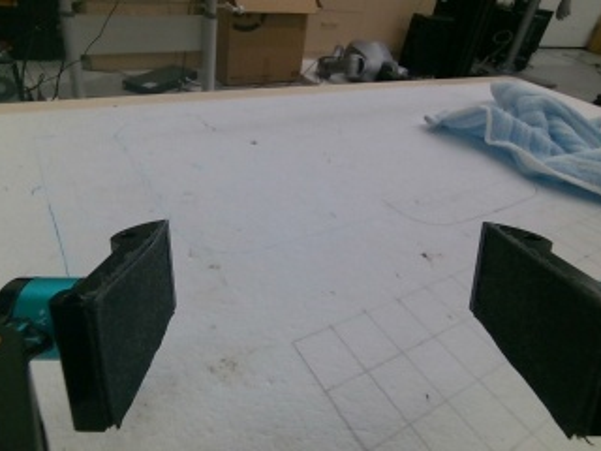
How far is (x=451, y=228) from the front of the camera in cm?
25.6

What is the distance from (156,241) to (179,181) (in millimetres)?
170

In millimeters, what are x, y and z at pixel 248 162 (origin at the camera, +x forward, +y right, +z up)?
(285, -36, 44)

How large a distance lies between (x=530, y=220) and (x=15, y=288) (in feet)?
0.957

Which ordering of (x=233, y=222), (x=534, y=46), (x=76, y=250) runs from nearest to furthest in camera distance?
(x=76, y=250), (x=233, y=222), (x=534, y=46)

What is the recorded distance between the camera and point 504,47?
309.6 cm

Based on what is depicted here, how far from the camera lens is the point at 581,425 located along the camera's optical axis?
0.230ft

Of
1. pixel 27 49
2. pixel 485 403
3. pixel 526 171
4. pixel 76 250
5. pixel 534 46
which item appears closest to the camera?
pixel 485 403

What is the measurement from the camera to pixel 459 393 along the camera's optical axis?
0.519 feet

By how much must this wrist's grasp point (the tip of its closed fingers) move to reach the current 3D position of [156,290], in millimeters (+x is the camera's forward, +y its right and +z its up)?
(-26, -36, -7)

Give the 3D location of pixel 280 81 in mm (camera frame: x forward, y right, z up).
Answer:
(2460, -122, 868)

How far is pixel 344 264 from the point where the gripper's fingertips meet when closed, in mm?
99

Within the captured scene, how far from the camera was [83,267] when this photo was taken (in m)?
0.179

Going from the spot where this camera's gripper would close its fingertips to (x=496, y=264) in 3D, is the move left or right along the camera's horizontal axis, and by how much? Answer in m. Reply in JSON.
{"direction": "right", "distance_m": 0.040}

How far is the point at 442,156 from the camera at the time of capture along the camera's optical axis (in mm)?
345

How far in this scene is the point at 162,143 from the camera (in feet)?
0.943

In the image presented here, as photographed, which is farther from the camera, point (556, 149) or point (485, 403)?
point (556, 149)

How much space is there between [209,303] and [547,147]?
0.329 m

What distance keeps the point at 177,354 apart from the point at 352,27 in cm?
292.5

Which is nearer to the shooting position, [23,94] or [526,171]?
[526,171]

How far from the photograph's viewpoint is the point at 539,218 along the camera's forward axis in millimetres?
282

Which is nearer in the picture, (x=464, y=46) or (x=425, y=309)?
(x=425, y=309)

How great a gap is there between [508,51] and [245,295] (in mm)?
3557

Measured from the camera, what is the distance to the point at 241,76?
2.303 meters

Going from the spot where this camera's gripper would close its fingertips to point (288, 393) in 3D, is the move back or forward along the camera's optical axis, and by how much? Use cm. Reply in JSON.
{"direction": "forward", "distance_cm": 3.3}

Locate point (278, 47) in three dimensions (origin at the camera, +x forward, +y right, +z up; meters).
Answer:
(2.334, -0.126, 1.019)

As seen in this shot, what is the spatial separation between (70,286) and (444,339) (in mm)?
154
